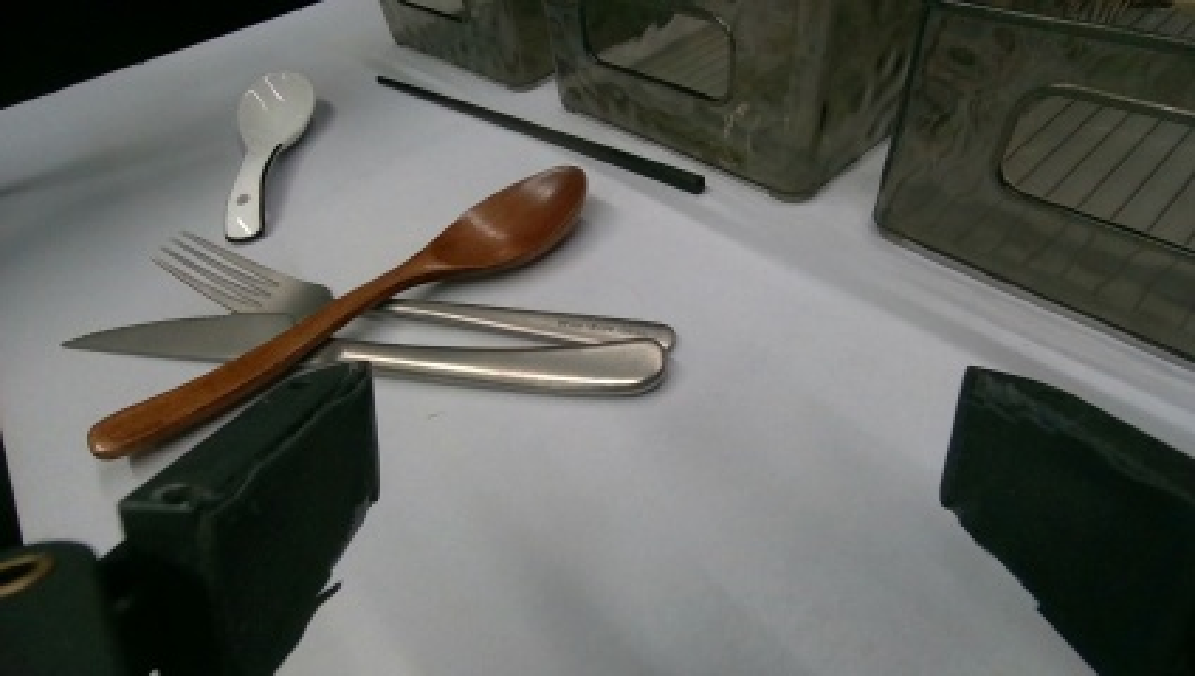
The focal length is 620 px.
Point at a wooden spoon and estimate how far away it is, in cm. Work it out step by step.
Pixel: (395, 283)
Edge pixels: (88, 439), (585, 191)
Apparent size = sqrt((585 - 88)**2 + (439 - 191)**2) = 555 px
Real size ~ 17.6 cm
Distance from the camera = focal length * real size / apparent size = 620 * 17.6 / 555 = 19.7 cm
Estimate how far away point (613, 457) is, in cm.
16.8
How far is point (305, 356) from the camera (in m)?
0.20
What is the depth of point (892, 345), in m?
0.18
